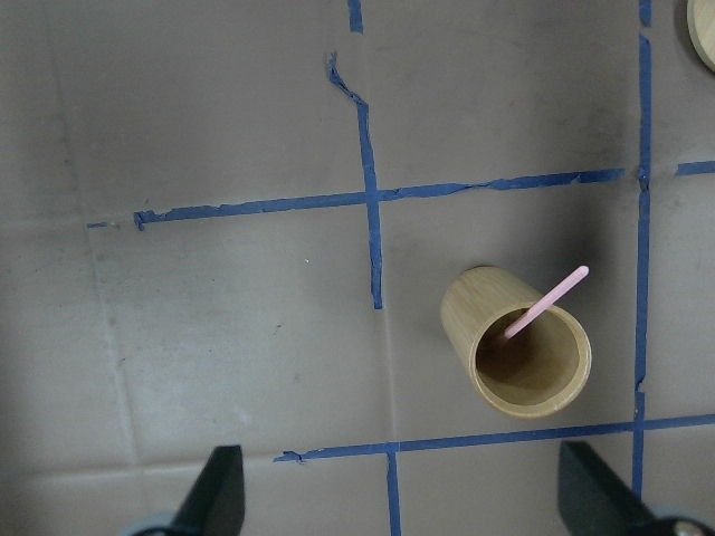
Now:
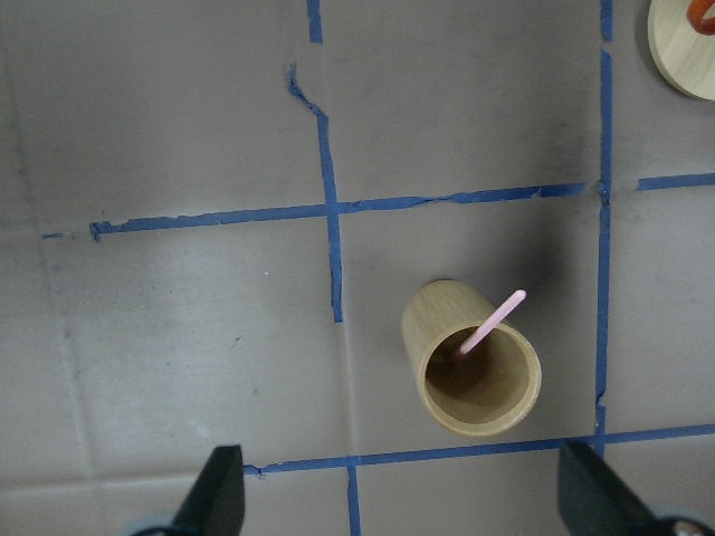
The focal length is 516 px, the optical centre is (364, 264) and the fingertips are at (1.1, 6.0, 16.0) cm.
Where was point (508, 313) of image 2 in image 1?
[563, 294]
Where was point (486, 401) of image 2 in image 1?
[533, 384]
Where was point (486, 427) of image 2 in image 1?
[536, 408]
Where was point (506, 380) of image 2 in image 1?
[552, 363]
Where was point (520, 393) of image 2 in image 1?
[568, 375]
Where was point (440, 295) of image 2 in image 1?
[483, 280]
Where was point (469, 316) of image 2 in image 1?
[519, 298]
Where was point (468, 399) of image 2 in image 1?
[514, 382]
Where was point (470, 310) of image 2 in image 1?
[519, 293]
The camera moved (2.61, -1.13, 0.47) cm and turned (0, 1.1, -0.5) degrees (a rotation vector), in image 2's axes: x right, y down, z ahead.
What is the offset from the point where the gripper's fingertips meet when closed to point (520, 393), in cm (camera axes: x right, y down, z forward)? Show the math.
In image 1: (568, 375)
Lens distortion: small
Corrected for the turn = (568, 375) rotated by (0, -1.1, 0.5) degrees = (556, 376)
Shift in x = 556 - 520 = 36 px
Pixels from centre = 556 - 364 = 192 px
Depth = (focal length * move right - pixels from centre * move ahead) / shift = (516 * 2.61 - 192 * 0.47) / 36 = (1346.76 - 90.24) / 36 = 1256.52 / 36 = 34.9 cm
Right of the camera = (x - centre x) * depth / focal length = (520 - 364) * 34.9 / 516 = 10.6 cm
Down from the camera = (y - centre y) * depth / focal length = (393 - 264) * 34.9 / 516 = 8.7 cm
Offset = (right, down, depth) - fingertips = (10.6, 8.7, 34.9) - (1.1, 6.0, 16.0) = (9.5, 2.7, 18.9) cm
Between the fingers? no
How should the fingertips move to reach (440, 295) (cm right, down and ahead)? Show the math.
In image 1: (483, 280)
Lens distortion: small
Corrected for the turn = (483, 280) rotated by (0, -1.1, 0.5) degrees = (472, 281)
Shift in x = 472 - 440 = 32 px
Pixels from centre = 472 - 364 = 108 px
Depth = (focal length * move right - pixels from centre * move ahead) / shift = (516 * 2.61 - 108 * 0.47) / 32 = (1346.76 - 50.76) / 32 = 1296 / 32 = 40.5 cm
Right of the camera = (x - centre x) * depth / focal length = (440 - 364) * 40.5 / 516 = 6.0 cm
Down from the camera = (y - centre y) * depth / focal length = (295 - 264) * 40.5 / 516 = 2.4 cm
Offset = (right, down, depth) - fingertips = (6.0, 2.4, 40.5) - (1.1, 6.0, 16.0) = (4.9, -3.6, 24.5) cm
Between the fingers? no
